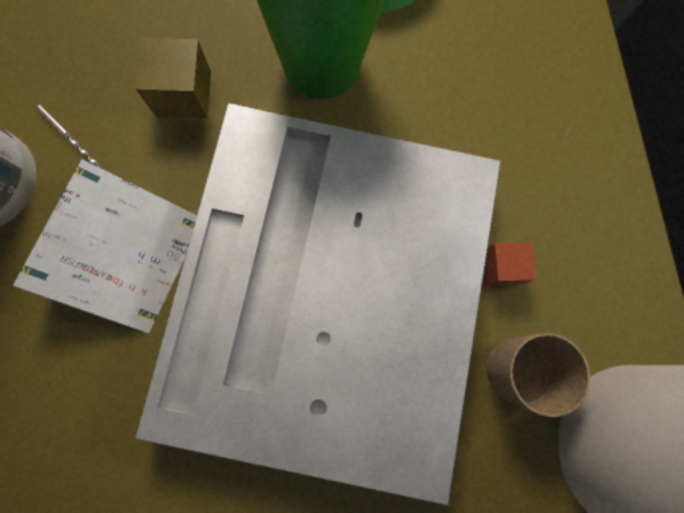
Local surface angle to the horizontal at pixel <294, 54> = 82 deg
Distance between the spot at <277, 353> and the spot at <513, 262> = 15.0 centimeters
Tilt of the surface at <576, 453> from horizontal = 88 deg
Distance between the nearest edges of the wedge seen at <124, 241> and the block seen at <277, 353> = 0.5 centimeters
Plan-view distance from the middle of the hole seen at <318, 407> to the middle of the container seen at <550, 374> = 12.5 centimeters
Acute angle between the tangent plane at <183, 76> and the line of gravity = 90 deg
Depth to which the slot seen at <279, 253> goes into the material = 1.0 centimeters
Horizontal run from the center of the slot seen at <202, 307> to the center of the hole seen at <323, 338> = 7.0 centimeters
